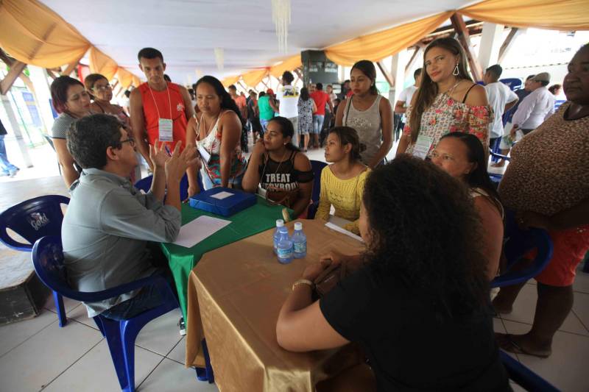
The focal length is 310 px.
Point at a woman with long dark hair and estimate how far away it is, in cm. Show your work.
Pixel: (406, 288)
Edges: (406, 390), (408, 158)
Size in the image = √((408 − 406)² + (390 − 158)²) = 232 px
Physical size ≈ 63.6 cm
Distance from the camera = focal length × physical size / size in the image = 310 × 63.6 / 232 = 85.0 cm
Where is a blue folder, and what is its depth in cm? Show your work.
Pixel: (223, 201)
Edges: (190, 201), (256, 200)
Size in the image = √((256 − 190)² + (201 − 200)²) = 66 px
Physical size ≈ 38.7 cm
Distance from the camera = focal length × physical size / size in the image = 310 × 38.7 / 66 = 181.8 cm
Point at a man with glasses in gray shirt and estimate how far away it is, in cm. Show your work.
Pixel: (119, 215)
Edges: (118, 318), (119, 123)
Size in the image = √((119 − 118)² + (318 − 123)²) = 195 px
Physical size ≈ 90.6 cm
Distance from the camera = focal length × physical size / size in the image = 310 × 90.6 / 195 = 144.0 cm
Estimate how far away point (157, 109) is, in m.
2.516
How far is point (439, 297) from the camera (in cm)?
83.4
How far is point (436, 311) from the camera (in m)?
0.837
